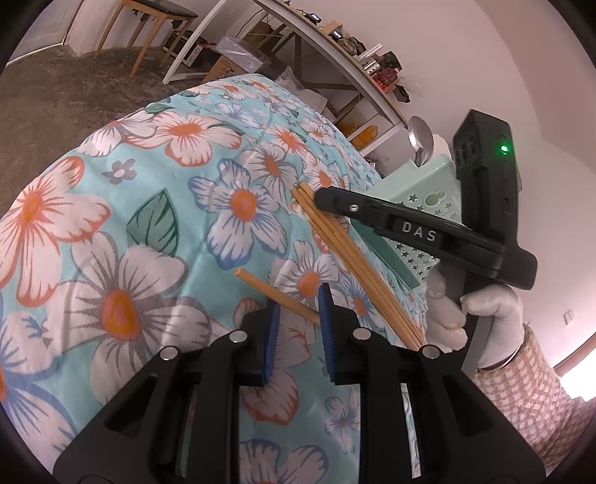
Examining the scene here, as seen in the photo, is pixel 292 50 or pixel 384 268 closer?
pixel 384 268

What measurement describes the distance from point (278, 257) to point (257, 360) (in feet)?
0.224

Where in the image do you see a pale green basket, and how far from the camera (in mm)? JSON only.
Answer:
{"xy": [432, 194], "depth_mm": 219}

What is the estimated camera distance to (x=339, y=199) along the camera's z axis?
0.551 ft

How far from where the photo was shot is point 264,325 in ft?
0.282

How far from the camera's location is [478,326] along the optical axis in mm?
130

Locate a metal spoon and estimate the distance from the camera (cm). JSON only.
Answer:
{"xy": [421, 135], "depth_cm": 23.2}

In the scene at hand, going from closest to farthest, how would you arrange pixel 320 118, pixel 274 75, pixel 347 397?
pixel 347 397
pixel 320 118
pixel 274 75

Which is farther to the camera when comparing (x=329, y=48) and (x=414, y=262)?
(x=329, y=48)

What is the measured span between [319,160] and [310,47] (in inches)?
80.39

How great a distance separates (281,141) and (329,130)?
206 mm

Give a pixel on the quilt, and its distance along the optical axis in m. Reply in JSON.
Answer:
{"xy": [111, 223], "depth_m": 0.069}

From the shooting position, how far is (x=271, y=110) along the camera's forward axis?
255 mm

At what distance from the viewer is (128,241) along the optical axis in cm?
7.1

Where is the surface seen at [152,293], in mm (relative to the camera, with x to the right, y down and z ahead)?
(-54, 21, 70)

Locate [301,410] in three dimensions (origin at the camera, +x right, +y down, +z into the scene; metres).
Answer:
(0.001, 0.083, 0.086)

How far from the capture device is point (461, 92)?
158.1 centimetres

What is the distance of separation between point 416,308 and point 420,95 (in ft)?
7.626

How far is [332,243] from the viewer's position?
0.188m

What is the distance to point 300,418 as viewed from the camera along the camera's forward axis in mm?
83
